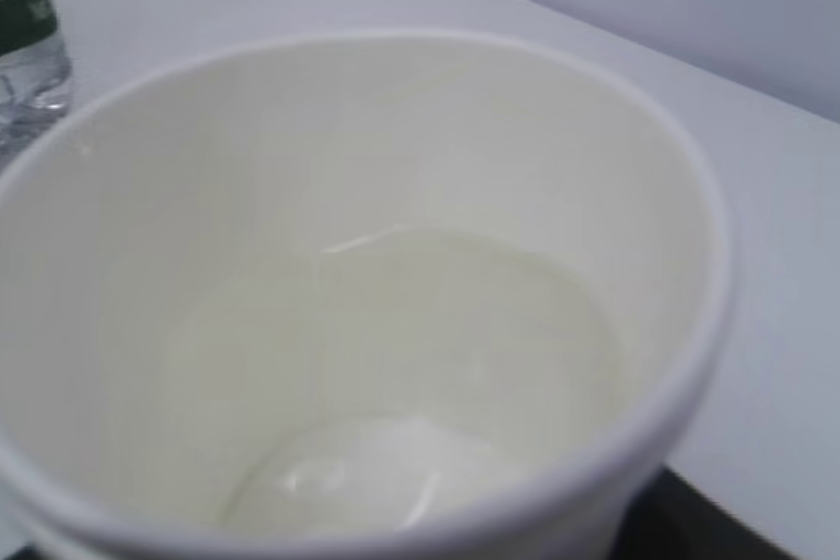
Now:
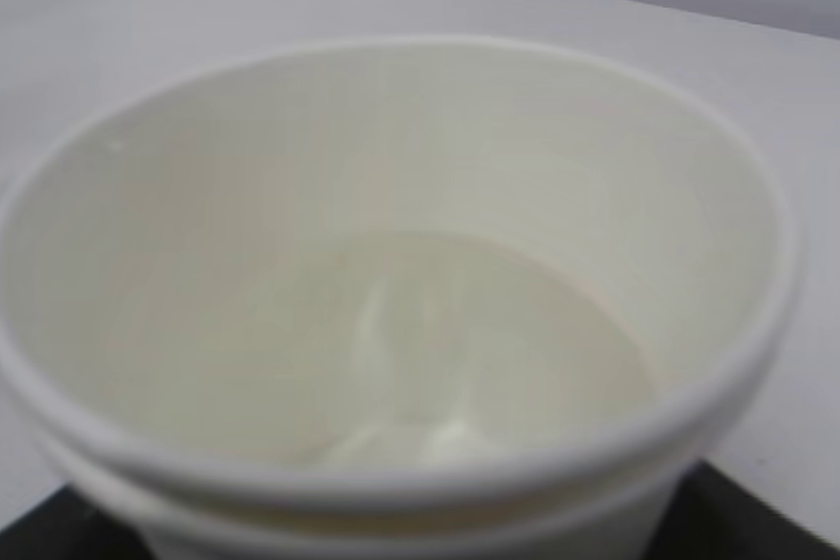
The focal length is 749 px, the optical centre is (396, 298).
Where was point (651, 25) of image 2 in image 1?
[827, 143]
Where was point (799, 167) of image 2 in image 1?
out of view
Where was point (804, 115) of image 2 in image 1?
out of view
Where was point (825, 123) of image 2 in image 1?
out of view
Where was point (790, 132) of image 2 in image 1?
out of view
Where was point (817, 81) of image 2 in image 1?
out of view
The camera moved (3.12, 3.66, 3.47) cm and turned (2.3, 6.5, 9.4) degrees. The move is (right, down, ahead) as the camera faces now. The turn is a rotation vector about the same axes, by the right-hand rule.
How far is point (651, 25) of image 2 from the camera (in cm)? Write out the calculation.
In image 1: (827, 143)
Lens distortion: small
With the camera's turn undone = (827, 143) rotated by (-2.3, -6.5, -9.4) degrees = (691, 124)
Parallax in y = 124 - 25 = 99 px
Pixels from centre = 124 - 298 = -174 px
Depth = (focal length * move down - pixels from centre * move ahead) / parallax = (749 * 3.66 - (-174) * 3.47) / 99 = (2741.34 - (-603.78)) / 99 = 3345.12 / 99 = 33.8 cm
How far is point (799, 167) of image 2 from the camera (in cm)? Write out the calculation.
In image 1: out of view, so can't triangulate
Depth ~ 24.0 cm
